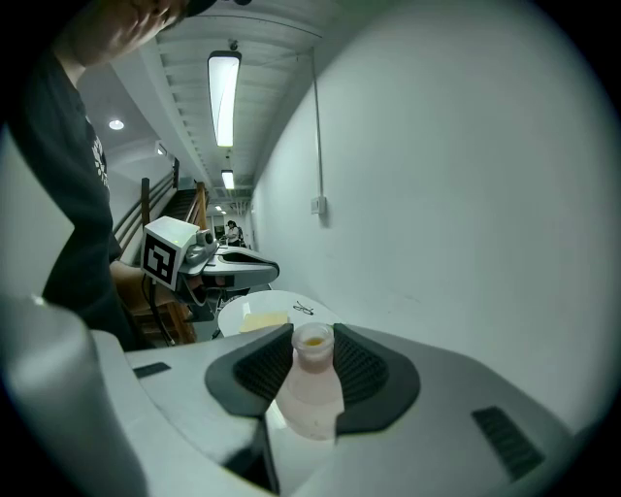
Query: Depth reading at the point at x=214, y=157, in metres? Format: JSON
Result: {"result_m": 2.192}
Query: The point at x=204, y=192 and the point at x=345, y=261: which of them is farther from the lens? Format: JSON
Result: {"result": "point at x=204, y=192"}
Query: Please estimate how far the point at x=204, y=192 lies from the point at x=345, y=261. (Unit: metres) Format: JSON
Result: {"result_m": 3.656}
